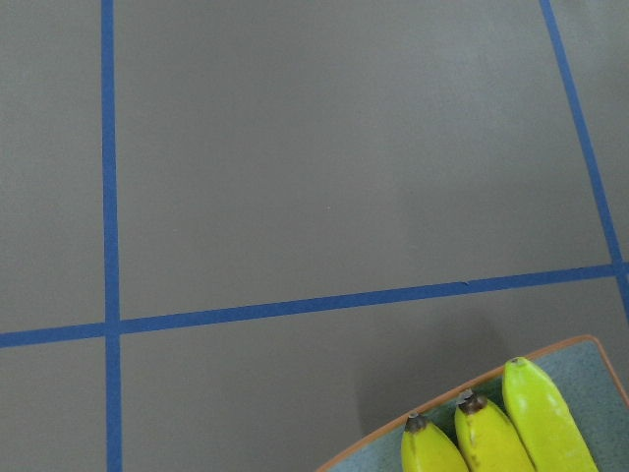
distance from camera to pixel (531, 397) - 27.1 cm.
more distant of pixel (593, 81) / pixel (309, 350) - Pixel (593, 81).
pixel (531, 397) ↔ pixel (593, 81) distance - 32.5 cm.
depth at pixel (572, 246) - 39.2 cm.
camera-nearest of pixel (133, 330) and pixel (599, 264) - Pixel (133, 330).
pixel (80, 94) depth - 37.1 cm.
